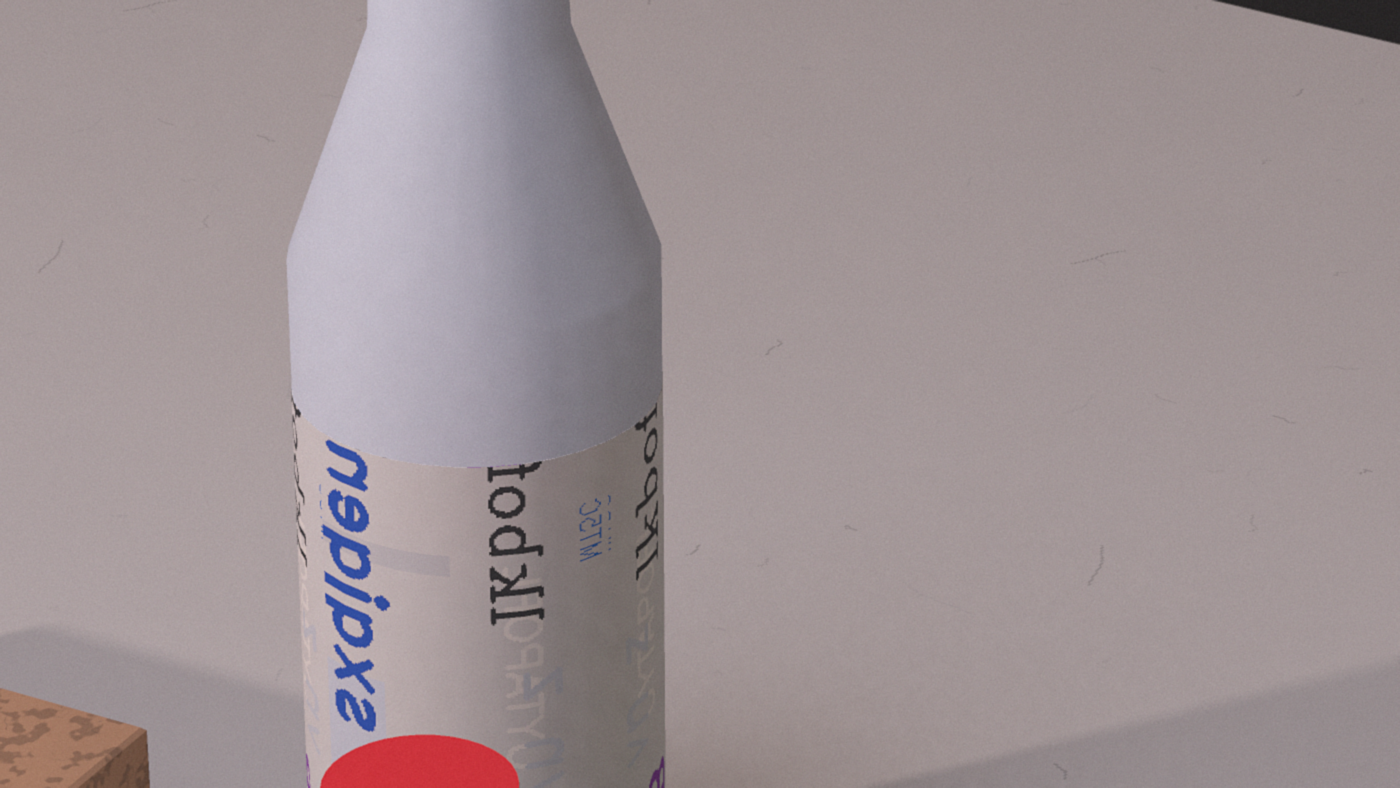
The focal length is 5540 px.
true distance the point at 1005,250 to the point at 592,251: 0.35 m
farthest of the point at 604,194 and the point at 1005,250: The point at 1005,250
the point at 1279,690 distance from the point at 604,194: 0.22 m
camera-to-point at 1033,81 distance: 1.28 m
the point at 1338,95 depth: 1.28 m
camera-to-point at 1279,690 distance: 1.04 m
